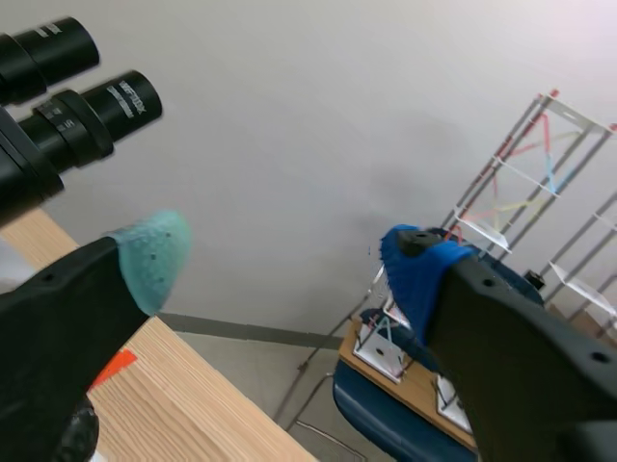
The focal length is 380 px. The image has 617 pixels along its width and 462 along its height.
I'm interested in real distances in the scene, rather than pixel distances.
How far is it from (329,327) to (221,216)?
0.719 meters

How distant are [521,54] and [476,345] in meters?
1.228

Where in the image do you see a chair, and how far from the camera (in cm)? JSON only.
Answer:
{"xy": [386, 414], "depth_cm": 98.4}

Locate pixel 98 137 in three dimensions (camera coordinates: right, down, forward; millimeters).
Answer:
(-100, -43, 173)

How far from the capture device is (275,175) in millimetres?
1124

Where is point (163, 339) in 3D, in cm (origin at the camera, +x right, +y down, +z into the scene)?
(-20.4, 14.9, 50.5)

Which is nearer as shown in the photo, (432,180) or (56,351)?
(56,351)

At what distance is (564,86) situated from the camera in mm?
1133

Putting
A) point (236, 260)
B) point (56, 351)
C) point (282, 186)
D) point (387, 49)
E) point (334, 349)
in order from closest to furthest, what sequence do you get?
point (56, 351), point (387, 49), point (282, 186), point (236, 260), point (334, 349)

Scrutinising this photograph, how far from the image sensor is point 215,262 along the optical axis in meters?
1.277

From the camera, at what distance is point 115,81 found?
0.185 m

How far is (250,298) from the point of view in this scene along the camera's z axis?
1433 millimetres

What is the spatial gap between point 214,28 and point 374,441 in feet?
3.515

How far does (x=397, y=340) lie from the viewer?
3.927ft

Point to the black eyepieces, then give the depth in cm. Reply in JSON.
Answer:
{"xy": [60, 52], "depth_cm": 19.6}

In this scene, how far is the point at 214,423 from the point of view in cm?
44.4

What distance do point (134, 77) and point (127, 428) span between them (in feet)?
1.223

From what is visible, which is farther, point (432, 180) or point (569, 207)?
point (569, 207)

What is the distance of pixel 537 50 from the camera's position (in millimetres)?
1056
